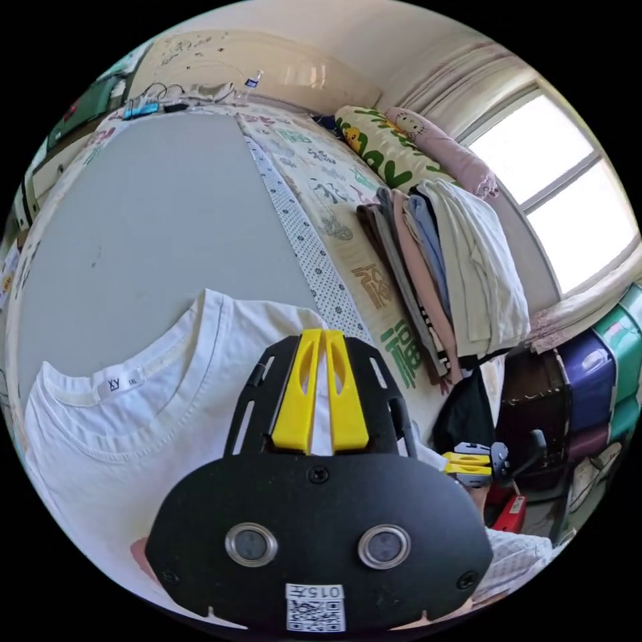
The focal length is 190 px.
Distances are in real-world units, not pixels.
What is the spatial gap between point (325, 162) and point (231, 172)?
0.382 metres

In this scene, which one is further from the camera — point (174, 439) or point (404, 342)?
point (404, 342)

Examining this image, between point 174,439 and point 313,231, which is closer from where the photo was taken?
point 174,439

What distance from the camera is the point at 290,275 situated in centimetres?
22.8

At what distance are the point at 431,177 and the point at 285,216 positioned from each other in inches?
31.53

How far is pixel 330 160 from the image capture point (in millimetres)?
502

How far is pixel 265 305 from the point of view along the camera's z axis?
18.8 cm

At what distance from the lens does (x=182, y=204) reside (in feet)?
0.598

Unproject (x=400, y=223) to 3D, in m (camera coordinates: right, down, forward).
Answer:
(0.146, -0.202, 0.311)

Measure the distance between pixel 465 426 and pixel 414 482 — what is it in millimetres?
366

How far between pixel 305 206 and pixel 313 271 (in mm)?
158

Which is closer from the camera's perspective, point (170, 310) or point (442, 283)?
point (170, 310)

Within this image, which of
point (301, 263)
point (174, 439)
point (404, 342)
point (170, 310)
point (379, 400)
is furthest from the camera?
point (404, 342)

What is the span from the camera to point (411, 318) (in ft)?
1.115

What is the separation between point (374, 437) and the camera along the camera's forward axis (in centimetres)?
6.1

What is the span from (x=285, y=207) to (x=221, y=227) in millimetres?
124

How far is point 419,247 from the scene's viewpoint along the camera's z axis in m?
0.308

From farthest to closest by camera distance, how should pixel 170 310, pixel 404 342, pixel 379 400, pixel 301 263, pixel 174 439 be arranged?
1. pixel 404 342
2. pixel 301 263
3. pixel 170 310
4. pixel 174 439
5. pixel 379 400

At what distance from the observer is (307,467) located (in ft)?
0.156

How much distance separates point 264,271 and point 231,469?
20.4 centimetres

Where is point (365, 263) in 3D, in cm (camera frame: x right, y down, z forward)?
(7.5, -11.7, 32.4)

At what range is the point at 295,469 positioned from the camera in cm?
4.7

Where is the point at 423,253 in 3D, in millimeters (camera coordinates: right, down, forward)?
(184, -138, 304)
